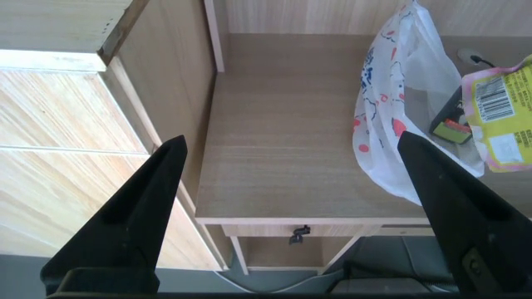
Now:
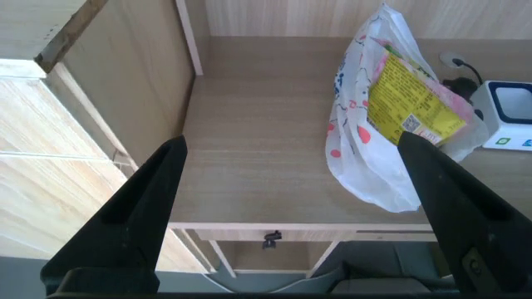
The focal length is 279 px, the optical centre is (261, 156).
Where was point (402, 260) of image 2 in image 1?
[413, 257]
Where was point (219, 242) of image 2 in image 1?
[239, 238]
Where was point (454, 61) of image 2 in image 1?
[472, 57]
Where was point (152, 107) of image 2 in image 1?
[183, 103]
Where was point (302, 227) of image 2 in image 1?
[333, 221]
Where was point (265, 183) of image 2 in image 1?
[294, 179]
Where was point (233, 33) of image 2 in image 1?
[252, 31]
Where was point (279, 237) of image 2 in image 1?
[308, 231]
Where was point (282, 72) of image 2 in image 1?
[302, 69]
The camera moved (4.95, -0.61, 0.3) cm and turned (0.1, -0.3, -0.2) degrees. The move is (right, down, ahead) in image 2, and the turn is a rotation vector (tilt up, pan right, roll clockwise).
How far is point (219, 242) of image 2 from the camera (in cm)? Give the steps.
Same point in image 1: (239, 238)
Lens distortion: small
Corrected for the turn = (239, 238) rotated by (-0.1, 0.3, 0.2) degrees = (240, 238)
Disparity in x = 240 - 219 = 21 px
Pixels from centre = 240 - 261 = -21 px
Depth = (focal length · move right - pixels from centre · move ahead) / disparity = (279 · 4.95 - (-21) · 0.3) / 21 = (1381.05 - (-6.3)) / 21 = 1387.35 / 21 = 66.1 cm
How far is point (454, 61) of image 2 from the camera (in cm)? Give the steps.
Same point in image 1: (472, 57)
Lens distortion: small
Corrected for the turn = (472, 57) rotated by (-0.1, 0.3, 0.2) degrees = (475, 58)
Disparity in x = 475 - 454 = 21 px
Pixels from centre = 475 - 261 = 214 px
Depth = (focal length · move right - pixels from centre · move ahead) / disparity = (279 · 4.95 - 214 · 0.3) / 21 = (1381.05 - 64.2) / 21 = 1316.85 / 21 = 62.7 cm
